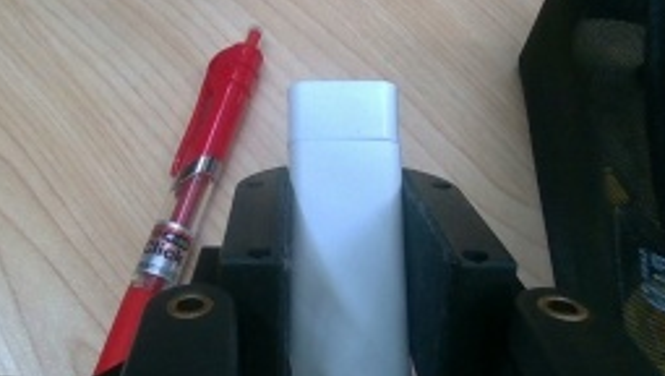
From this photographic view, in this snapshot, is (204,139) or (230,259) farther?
(204,139)

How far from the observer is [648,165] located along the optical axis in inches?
4.64

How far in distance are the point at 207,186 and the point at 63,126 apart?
0.171 feet

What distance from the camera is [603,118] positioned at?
14.0cm

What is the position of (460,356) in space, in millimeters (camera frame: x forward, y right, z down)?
(79, 17, 23)

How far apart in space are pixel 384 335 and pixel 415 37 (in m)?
0.141

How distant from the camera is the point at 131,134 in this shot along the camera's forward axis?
174mm

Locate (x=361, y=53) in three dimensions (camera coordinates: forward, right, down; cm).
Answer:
(20.1, 1.0, -4.7)

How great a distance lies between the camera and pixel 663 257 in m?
0.111

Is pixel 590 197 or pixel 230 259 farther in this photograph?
pixel 590 197

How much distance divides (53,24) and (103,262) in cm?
9.0

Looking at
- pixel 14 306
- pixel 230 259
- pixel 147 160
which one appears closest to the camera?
pixel 230 259

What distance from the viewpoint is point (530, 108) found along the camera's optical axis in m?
0.195

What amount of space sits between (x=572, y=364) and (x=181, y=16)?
175mm

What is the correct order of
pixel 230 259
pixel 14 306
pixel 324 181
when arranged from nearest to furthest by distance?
pixel 230 259
pixel 324 181
pixel 14 306

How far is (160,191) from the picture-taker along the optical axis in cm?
16.7

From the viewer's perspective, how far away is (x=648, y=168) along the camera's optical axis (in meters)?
0.118

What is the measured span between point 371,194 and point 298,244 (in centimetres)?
1.6

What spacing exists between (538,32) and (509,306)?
5.17 inches

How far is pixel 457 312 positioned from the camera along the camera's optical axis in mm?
78

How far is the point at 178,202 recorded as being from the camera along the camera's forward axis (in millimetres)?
157

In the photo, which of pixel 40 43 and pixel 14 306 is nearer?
pixel 14 306

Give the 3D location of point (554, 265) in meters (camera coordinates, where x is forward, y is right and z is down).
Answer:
(0.173, 0.065, 0.023)
